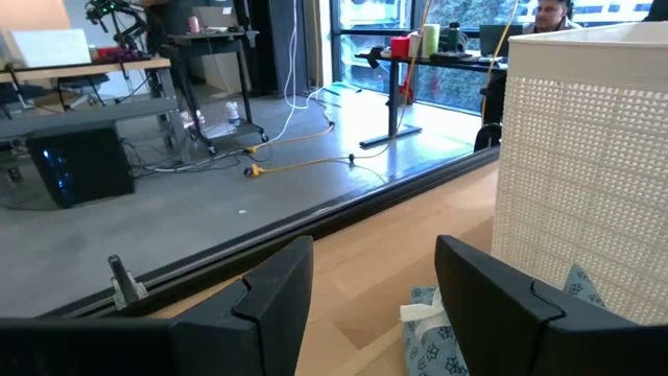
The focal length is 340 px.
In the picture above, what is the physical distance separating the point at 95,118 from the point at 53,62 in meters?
0.871

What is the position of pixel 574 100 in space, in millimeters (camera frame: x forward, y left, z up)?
(226, -160, 61)

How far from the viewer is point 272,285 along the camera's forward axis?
7.0cm

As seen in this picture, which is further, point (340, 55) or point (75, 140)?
point (340, 55)

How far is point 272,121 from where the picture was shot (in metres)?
3.699

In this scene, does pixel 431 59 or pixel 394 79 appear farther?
pixel 394 79

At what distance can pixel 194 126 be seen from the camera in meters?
2.949

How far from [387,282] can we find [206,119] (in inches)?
126.52

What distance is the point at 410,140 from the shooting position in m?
3.148

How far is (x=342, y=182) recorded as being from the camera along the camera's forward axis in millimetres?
2426

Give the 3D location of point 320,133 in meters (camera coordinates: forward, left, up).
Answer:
(3.380, 0.163, 0.583)

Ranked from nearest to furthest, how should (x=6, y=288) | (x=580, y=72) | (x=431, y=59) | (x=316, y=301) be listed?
(x=580, y=72), (x=316, y=301), (x=6, y=288), (x=431, y=59)

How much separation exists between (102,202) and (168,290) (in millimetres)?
2426

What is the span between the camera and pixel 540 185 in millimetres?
265

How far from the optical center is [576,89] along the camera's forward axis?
0.222m

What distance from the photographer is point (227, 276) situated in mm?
346

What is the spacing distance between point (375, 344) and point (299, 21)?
4.696 meters

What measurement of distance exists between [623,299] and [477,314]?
24.6cm

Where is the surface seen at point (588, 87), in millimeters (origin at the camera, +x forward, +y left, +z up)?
(216, -162, 68)

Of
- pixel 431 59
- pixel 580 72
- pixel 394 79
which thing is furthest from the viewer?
pixel 394 79

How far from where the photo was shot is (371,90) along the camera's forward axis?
4540mm

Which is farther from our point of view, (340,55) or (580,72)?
(340,55)

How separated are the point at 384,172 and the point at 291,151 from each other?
870mm
